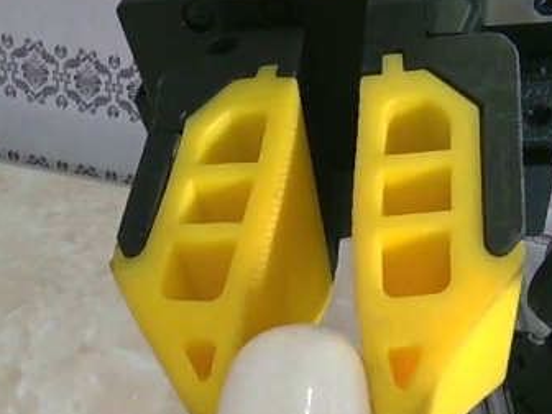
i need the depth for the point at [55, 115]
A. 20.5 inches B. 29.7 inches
B
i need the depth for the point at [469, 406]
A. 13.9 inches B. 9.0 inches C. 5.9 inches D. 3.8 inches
D
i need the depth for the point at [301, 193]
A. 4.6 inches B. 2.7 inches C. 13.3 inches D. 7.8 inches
A
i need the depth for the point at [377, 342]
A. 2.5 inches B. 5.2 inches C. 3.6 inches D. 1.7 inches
C
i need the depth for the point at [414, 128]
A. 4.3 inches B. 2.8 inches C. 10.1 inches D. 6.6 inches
A
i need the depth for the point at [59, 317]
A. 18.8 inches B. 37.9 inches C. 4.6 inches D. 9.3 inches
A
